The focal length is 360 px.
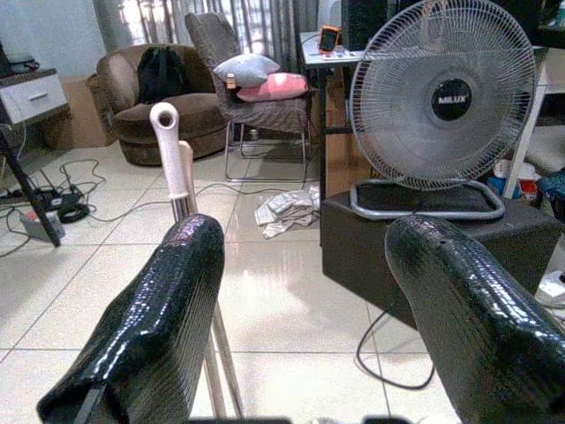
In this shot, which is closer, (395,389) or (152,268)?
(152,268)

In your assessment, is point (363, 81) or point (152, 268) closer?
point (152, 268)

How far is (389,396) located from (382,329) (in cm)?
20.0

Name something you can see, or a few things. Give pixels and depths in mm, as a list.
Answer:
- grip (169, 140): 394 mm

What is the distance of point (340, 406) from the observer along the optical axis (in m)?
0.86

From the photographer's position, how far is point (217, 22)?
183.6 cm

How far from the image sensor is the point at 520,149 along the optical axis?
114.5 centimetres

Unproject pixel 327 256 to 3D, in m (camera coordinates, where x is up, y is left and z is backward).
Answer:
(-0.158, -0.148, -1.203)

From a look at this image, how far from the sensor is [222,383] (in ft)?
3.05

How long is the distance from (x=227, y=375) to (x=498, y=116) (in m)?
0.86

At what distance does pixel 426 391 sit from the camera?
2.845 ft

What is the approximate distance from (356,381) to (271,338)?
0.26 meters

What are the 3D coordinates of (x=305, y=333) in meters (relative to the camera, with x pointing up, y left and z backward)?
(-0.361, -0.067, -1.046)

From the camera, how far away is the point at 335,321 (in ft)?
3.53

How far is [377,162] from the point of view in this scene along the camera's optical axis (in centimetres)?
93.9

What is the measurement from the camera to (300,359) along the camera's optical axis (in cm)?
97.5

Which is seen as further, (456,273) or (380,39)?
(380,39)

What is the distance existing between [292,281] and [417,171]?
0.56 meters
